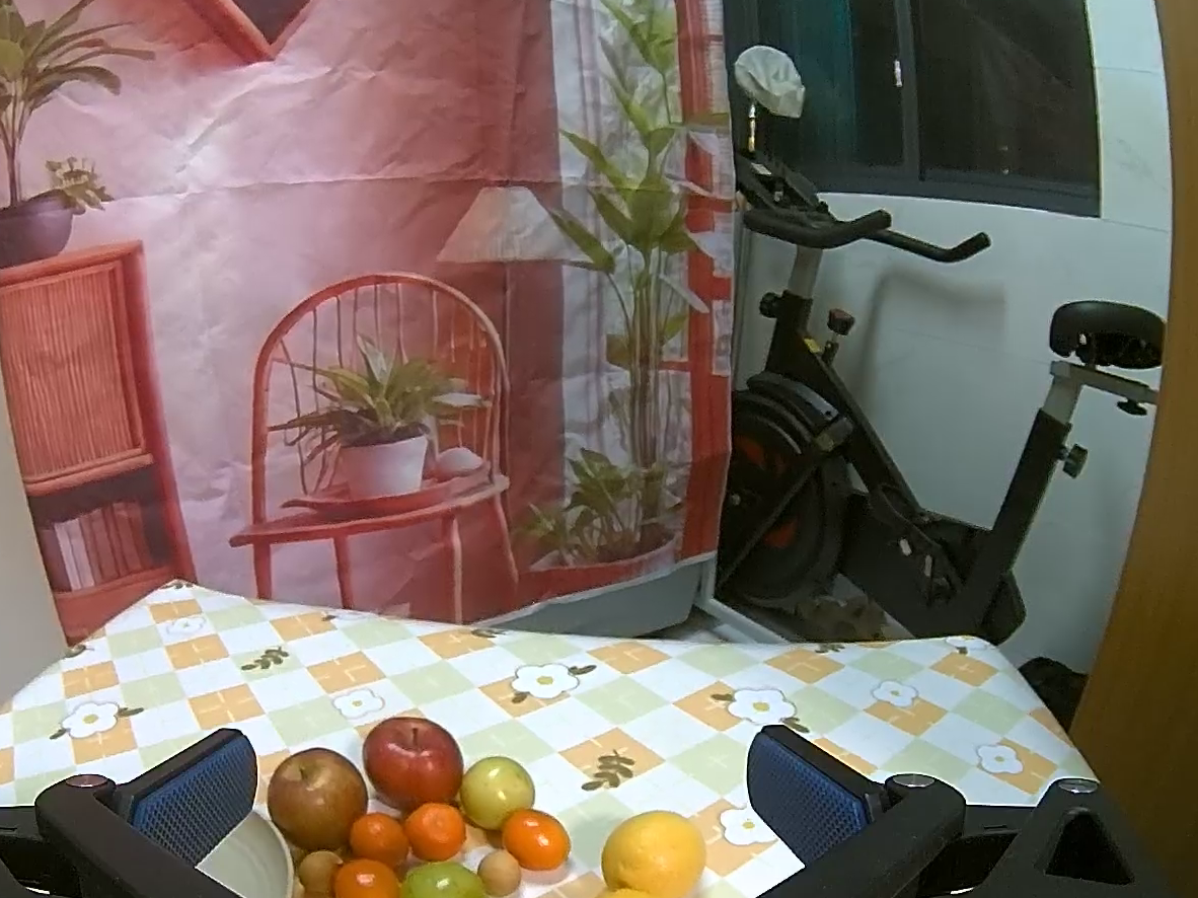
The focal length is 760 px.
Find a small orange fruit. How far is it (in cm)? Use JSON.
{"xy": [437, 832], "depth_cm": 45.7}
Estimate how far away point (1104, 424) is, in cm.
112.7
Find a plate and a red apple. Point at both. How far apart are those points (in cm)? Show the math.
Plate: pixel (251, 859), depth ≈ 45.1 cm
Red apple: pixel (415, 764), depth ≈ 48.4 cm
Offset in the image plane ≈ 12.4 cm
Depth offset = 48.4 - 45.1 = 3.3 cm
Distance = sqrt(offset in the image plane^2 + depth offset^2) = sqrt(12.4^2 + 3.3^2) = 12.8 cm
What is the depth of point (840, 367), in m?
1.687
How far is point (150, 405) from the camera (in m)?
0.970
